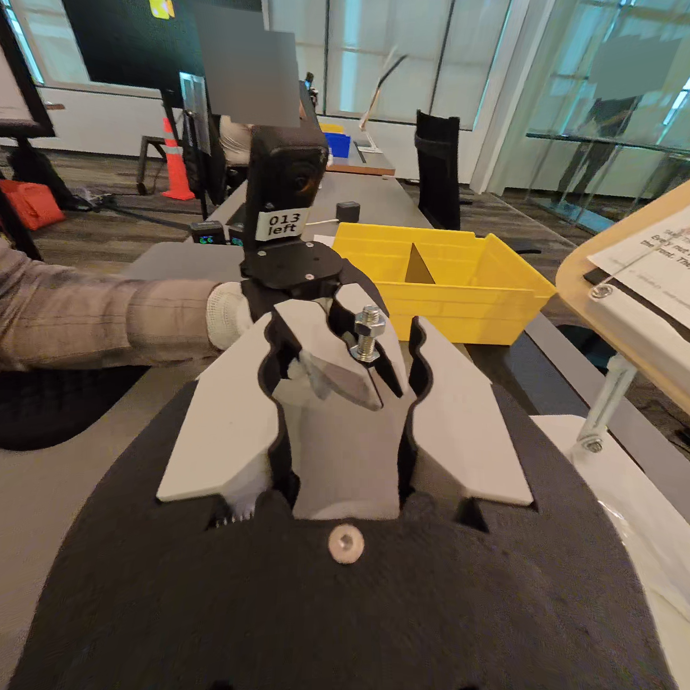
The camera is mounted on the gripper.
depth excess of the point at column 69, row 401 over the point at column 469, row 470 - 0.221 m
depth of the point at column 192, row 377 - 0.348 m
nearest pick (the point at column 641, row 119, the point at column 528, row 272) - The point at column 528, row 272
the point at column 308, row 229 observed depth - 0.911 m
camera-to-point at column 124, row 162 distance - 4.240 m
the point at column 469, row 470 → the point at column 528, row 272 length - 0.455 m
